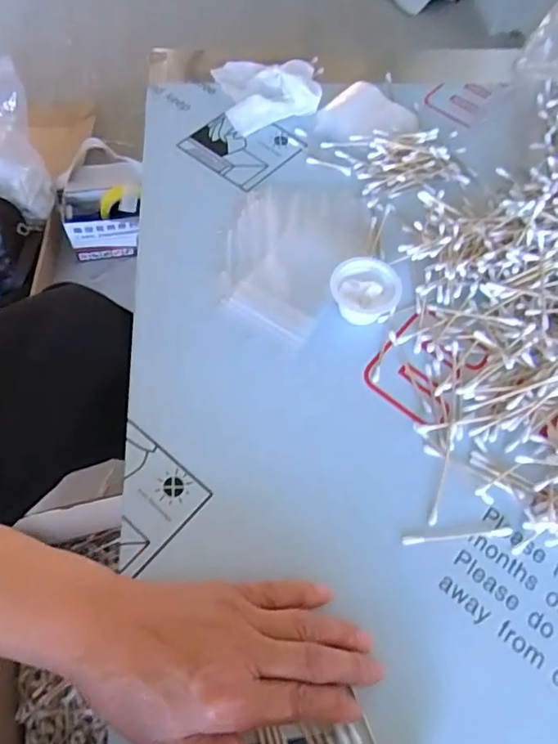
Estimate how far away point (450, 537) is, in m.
0.35
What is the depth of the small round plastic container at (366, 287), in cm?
42.8
